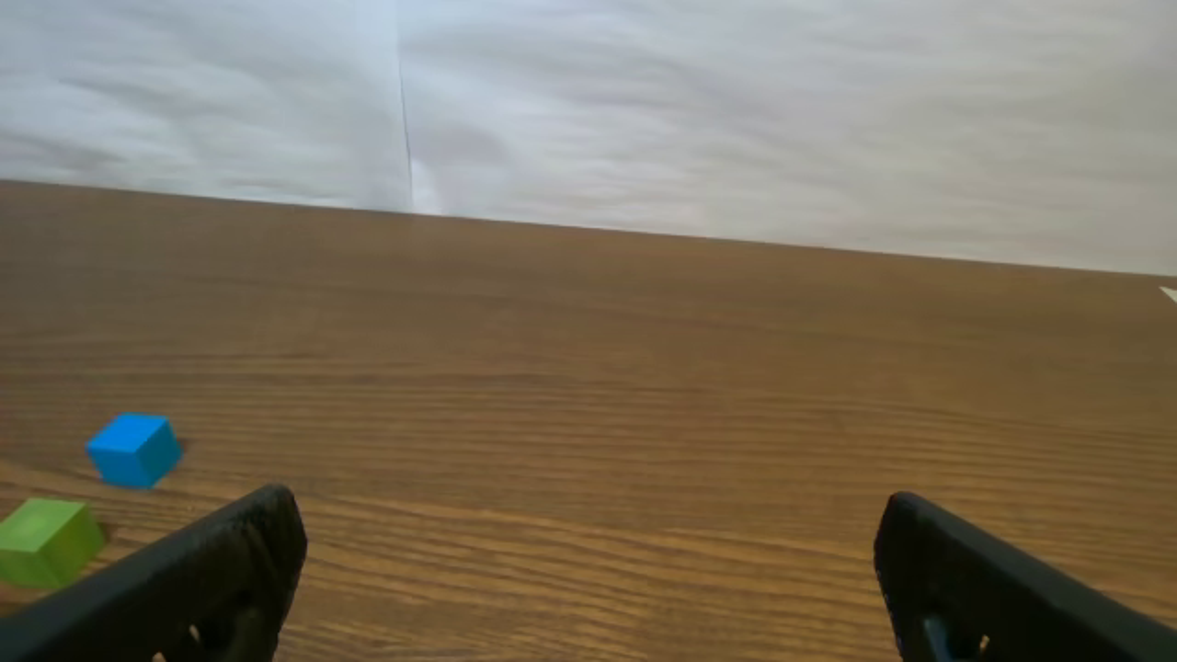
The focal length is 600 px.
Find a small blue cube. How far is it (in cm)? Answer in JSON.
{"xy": [133, 449], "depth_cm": 30.6}
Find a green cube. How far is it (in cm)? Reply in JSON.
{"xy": [50, 534], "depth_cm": 25.6}
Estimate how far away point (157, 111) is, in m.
0.615
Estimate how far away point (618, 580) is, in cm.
28.2
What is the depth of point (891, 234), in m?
0.612
